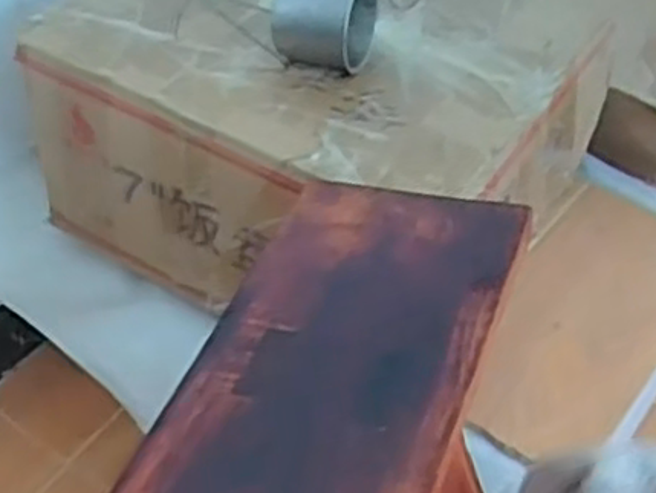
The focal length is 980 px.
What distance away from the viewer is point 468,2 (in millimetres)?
795

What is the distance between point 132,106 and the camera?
69.2 cm

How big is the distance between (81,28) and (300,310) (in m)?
0.322

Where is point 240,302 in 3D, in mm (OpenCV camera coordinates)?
(-49, 31, 545)

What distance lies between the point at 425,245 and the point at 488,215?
0.043 meters

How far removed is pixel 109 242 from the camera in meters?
0.809

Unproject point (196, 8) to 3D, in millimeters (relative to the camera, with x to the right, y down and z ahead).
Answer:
(-103, -185, 761)

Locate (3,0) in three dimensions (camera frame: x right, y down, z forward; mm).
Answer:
(-281, -212, 838)

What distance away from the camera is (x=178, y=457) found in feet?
1.517

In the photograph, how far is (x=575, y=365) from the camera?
2.571ft

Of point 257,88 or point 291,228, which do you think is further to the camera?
point 257,88

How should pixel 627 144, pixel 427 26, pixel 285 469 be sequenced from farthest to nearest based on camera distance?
pixel 627 144 > pixel 427 26 > pixel 285 469

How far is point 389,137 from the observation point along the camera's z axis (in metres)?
0.657

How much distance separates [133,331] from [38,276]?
11.4 centimetres

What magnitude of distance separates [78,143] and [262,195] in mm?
172

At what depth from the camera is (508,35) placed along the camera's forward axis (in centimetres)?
75.5

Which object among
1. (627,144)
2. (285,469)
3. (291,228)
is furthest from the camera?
(627,144)

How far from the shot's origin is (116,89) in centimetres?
69.6

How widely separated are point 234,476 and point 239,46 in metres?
0.384

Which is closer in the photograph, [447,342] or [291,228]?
[447,342]

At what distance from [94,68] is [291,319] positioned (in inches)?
11.13

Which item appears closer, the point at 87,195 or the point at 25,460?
the point at 87,195

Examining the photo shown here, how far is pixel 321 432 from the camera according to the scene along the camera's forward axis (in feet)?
1.507
